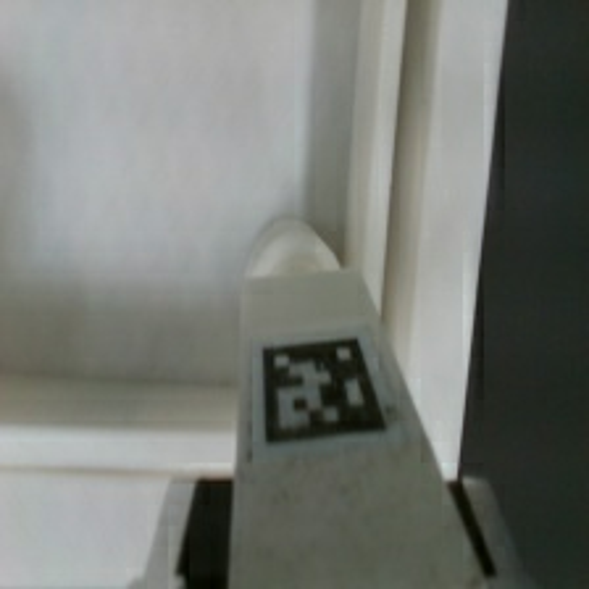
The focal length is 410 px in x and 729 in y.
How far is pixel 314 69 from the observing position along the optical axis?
0.460ft

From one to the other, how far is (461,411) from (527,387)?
0.054 meters

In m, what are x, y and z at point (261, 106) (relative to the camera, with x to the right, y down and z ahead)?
(-0.012, -0.034, 0.139)

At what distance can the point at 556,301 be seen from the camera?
167 millimetres

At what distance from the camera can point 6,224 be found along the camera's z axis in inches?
5.13

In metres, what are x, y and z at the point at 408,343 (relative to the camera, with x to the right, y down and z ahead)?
(0.034, 0.009, 0.128)

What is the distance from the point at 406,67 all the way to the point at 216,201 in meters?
0.065

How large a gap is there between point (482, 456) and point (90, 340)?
0.149 metres

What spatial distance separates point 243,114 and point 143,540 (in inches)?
3.16

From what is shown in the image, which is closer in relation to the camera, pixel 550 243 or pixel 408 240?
pixel 408 240

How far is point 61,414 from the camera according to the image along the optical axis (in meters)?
0.117

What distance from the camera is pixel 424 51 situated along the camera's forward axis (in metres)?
0.120

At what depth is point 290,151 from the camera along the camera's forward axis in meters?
0.142

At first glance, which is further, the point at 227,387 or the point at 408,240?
the point at 227,387

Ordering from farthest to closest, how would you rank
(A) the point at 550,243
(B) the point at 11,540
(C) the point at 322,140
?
(A) the point at 550,243 > (C) the point at 322,140 > (B) the point at 11,540

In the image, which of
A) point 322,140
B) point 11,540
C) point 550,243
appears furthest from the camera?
point 550,243

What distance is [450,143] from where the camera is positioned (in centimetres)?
12.3

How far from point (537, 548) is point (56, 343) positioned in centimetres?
19.3

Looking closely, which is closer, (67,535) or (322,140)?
(67,535)

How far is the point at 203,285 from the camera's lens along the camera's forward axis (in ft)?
0.466

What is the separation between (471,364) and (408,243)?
0.058 metres

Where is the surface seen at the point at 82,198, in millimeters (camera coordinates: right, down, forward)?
(-69, -16, 133)

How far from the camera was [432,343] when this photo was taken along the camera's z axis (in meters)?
0.129
